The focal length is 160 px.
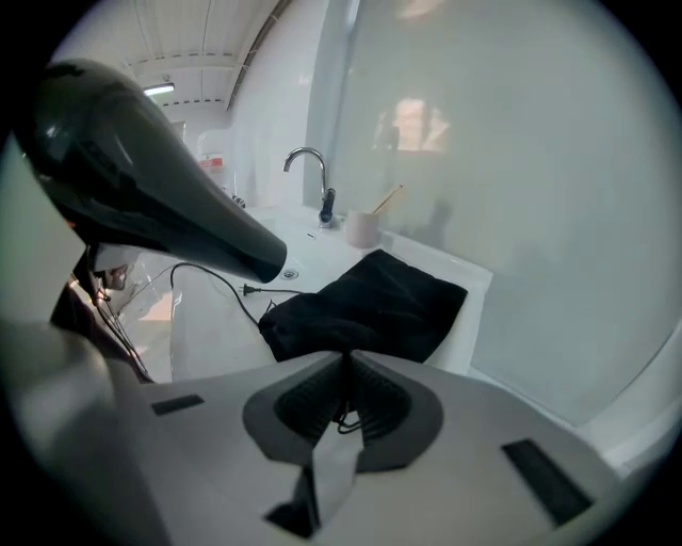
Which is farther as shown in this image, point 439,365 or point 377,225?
point 377,225

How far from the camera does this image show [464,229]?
0.404 m

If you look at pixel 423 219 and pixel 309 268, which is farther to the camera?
pixel 309 268

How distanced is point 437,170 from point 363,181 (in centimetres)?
29.0

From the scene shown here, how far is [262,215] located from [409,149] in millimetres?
667

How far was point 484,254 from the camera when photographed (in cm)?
38.0

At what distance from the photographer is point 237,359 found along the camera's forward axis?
249 millimetres

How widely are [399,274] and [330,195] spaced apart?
0.299 meters

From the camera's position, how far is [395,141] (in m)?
0.455

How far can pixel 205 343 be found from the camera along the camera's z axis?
260mm

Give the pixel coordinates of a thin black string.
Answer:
(342, 421)

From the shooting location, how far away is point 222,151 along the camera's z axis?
2.835 feet

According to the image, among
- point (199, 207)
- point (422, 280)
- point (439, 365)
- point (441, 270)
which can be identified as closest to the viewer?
point (199, 207)

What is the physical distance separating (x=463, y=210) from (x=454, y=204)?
32 millimetres

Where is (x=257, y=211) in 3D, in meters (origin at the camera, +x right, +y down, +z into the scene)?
(-0.447, -0.305, 0.739)

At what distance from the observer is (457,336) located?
0.195m

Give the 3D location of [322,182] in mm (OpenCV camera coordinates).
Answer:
(-72, -287, 482)

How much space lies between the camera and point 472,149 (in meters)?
0.310
